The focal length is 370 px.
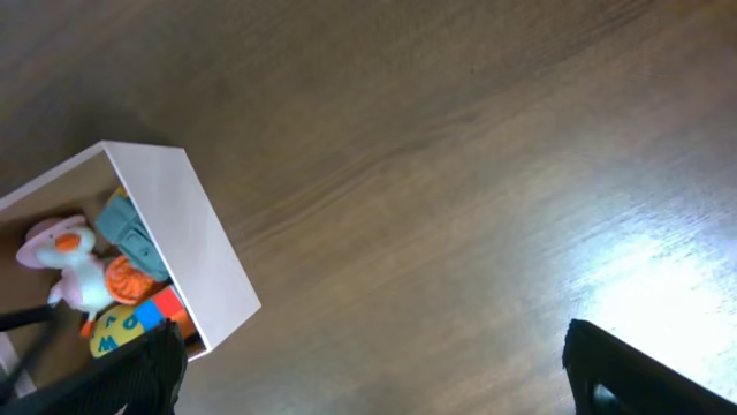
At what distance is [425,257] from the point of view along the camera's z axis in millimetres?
368

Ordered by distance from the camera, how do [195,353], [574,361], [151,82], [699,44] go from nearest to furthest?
[574,361]
[195,353]
[699,44]
[151,82]

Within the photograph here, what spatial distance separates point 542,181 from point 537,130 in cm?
4.8

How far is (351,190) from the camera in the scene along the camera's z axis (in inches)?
14.62

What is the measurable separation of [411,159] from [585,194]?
16.5cm

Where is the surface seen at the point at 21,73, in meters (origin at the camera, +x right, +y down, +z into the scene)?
(-0.374, -0.145, 0.403)

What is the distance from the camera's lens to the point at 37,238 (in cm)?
35.2

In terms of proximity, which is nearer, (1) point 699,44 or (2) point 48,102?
(1) point 699,44

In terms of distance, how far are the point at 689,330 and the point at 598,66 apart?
0.259 metres

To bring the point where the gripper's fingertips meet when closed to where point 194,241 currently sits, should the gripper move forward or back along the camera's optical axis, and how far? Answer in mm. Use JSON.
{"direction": "forward", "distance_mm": 239}

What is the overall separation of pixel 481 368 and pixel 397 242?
0.495 feet

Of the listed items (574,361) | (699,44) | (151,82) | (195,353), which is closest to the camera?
(574,361)

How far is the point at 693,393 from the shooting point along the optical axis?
0.059 metres

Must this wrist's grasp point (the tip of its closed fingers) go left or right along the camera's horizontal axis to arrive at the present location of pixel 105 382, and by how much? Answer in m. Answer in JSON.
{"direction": "left", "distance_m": 0.049}

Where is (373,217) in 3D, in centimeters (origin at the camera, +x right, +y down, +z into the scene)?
(0.9, 1.1, 37.1)

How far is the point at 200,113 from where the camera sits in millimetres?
383

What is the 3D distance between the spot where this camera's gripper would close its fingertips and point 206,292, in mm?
265

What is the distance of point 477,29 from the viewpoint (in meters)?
0.345

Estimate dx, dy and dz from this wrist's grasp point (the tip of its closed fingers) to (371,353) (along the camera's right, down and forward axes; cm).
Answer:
(0.7, 11.6, 28.8)

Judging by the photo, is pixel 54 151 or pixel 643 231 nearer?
pixel 643 231

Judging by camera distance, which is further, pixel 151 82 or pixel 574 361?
pixel 151 82

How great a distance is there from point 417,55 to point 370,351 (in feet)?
0.970

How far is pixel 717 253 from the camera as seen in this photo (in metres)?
0.336

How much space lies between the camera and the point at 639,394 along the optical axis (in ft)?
0.220

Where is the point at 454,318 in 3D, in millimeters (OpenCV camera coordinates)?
(88, 111, 370)

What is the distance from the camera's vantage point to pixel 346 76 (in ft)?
1.190

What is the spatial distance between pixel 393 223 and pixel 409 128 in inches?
3.66
